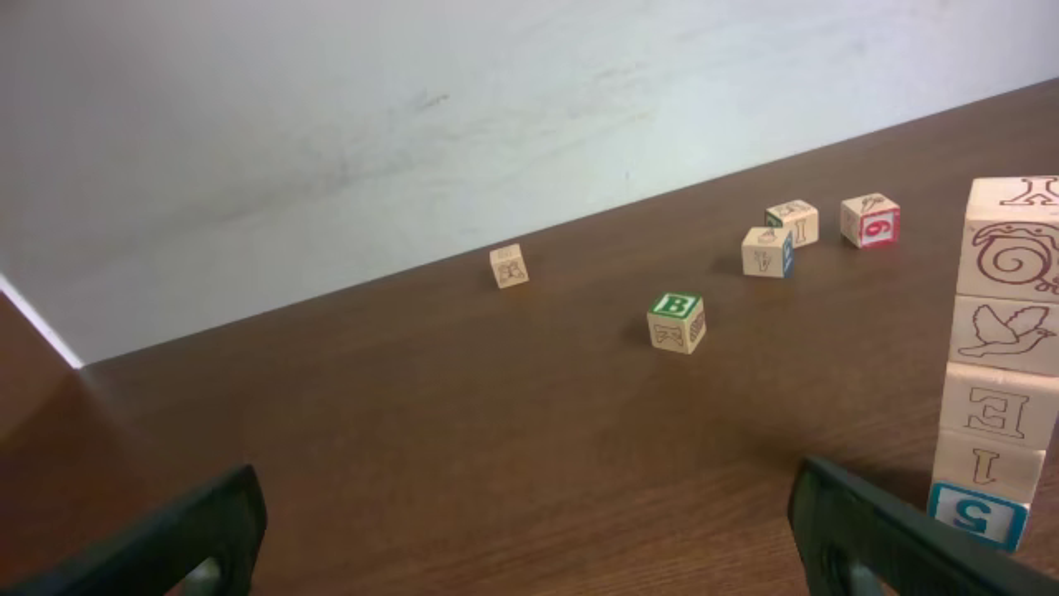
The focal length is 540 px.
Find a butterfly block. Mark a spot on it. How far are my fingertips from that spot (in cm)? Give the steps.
Where the fingertips would meet: at (525, 489), depth ≈ 9.5 cm
Butterfly block: at (674, 315), depth ≈ 37.1 cm
Ahead = object depth − fingertip depth = 37.1 − 9.5 = 27.6 cm
Right of the fingertips ≈ 10.0 cm
Down from the fingertips ≈ -2.3 cm
Distance = √(ahead² + right² + down²) = √(27.6² + 10.0² + (-2.3)²) = 29.4 cm
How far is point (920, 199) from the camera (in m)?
0.469
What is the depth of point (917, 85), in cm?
59.6
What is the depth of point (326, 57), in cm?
52.1
